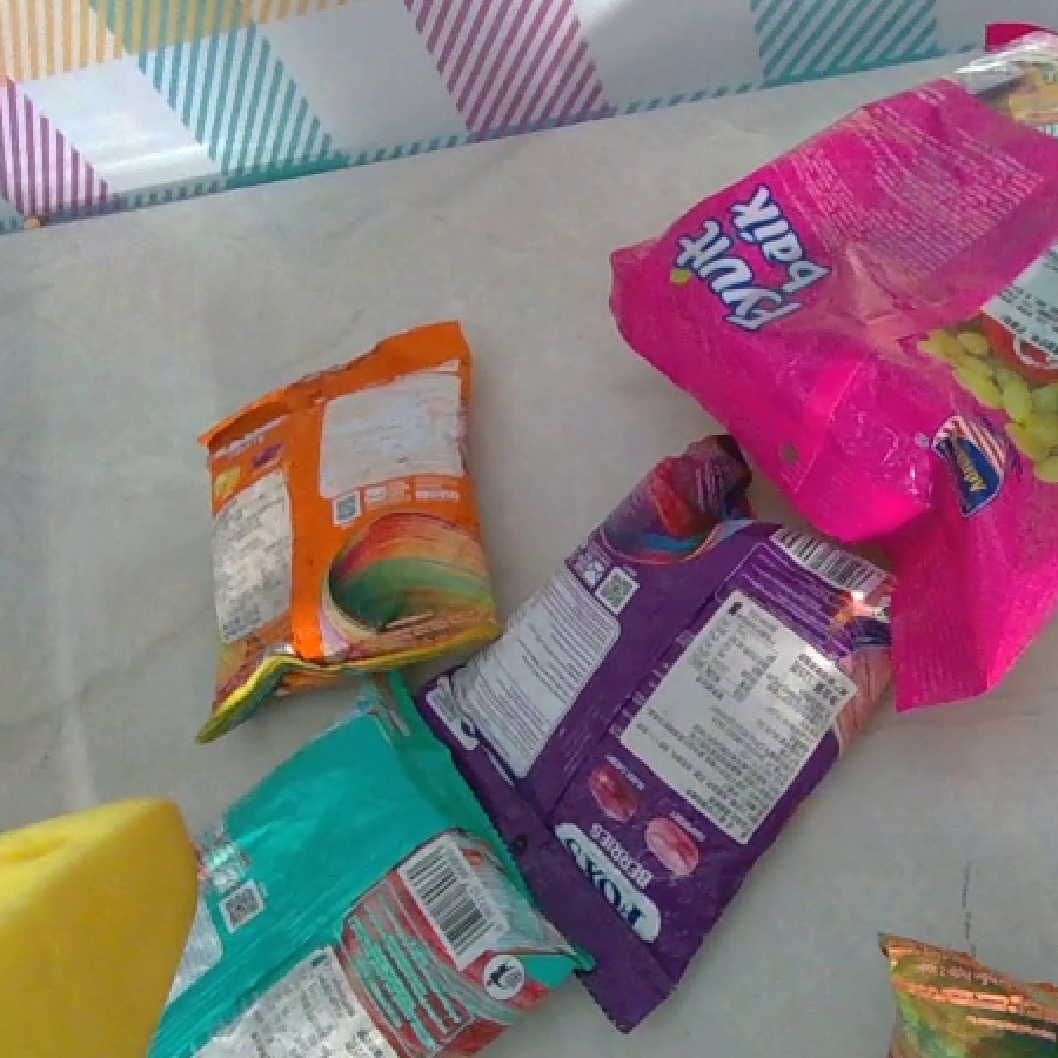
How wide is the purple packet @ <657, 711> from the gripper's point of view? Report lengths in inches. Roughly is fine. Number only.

6

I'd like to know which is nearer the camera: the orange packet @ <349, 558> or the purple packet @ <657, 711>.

purple packet

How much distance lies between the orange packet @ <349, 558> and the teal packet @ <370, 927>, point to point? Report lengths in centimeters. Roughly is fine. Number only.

13

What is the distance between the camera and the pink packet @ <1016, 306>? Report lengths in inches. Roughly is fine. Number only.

12

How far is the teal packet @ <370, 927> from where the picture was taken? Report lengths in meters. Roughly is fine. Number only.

0.27

